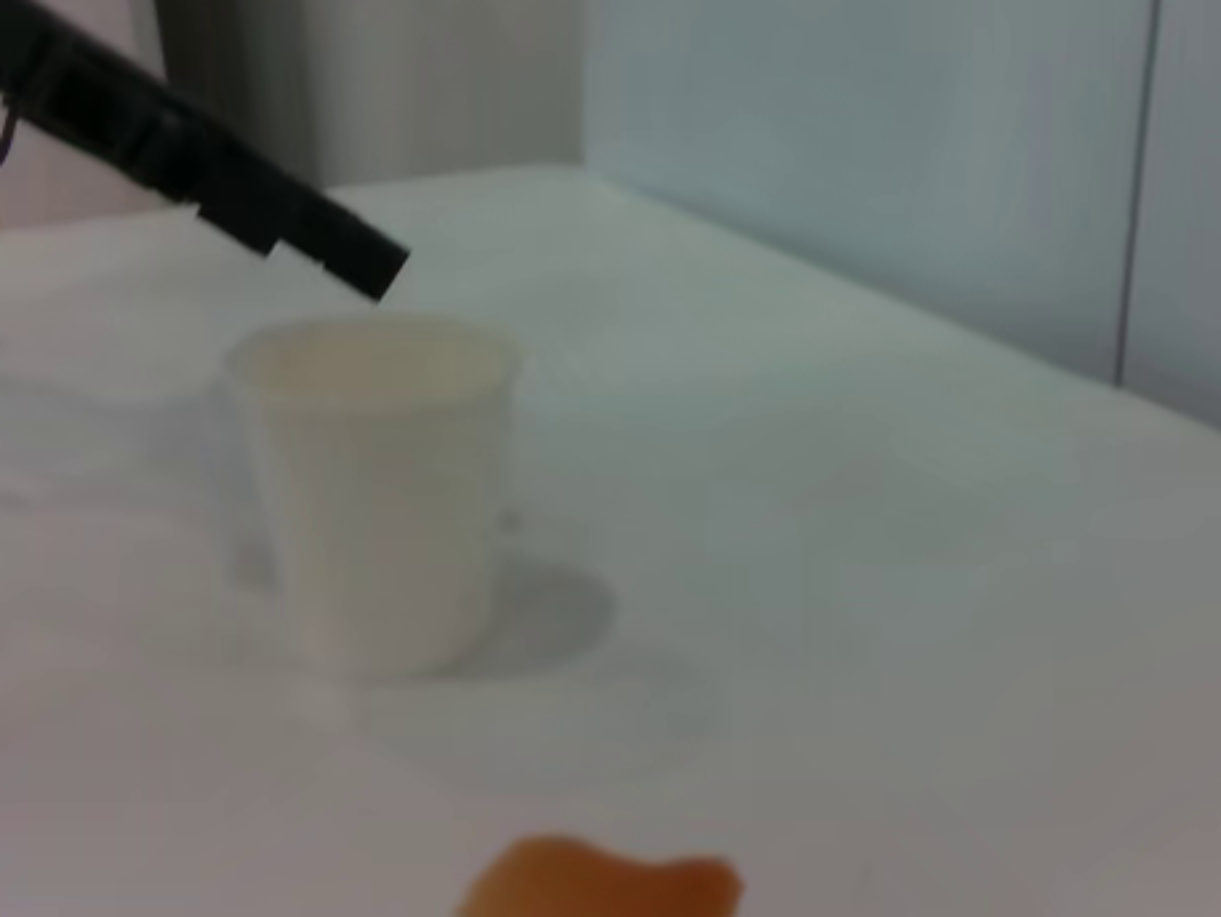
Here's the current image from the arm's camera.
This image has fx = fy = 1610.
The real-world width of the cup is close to 6.3 cm.
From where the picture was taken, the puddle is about 34.2 cm away.
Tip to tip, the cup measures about 10.0 cm.
